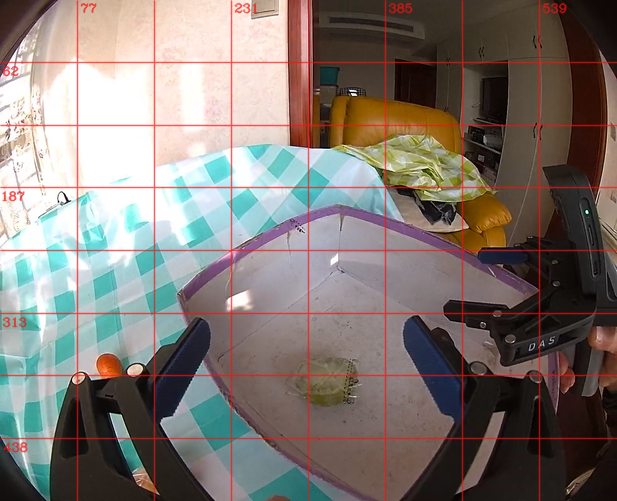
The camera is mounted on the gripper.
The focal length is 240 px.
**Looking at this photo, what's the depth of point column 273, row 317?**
about 30.0 centimetres

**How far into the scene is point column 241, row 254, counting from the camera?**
about 23.7 centimetres

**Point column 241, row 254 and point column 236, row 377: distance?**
about 13.7 centimetres

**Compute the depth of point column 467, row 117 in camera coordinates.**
about 208.3 centimetres

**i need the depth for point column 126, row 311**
about 29.5 centimetres

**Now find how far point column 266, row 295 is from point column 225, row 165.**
about 35.6 centimetres

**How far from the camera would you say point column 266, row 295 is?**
about 28.4 centimetres

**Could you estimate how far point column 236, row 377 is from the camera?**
about 23.0 centimetres

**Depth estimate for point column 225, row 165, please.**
about 49.4 centimetres

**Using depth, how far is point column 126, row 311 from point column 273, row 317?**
about 25.0 centimetres

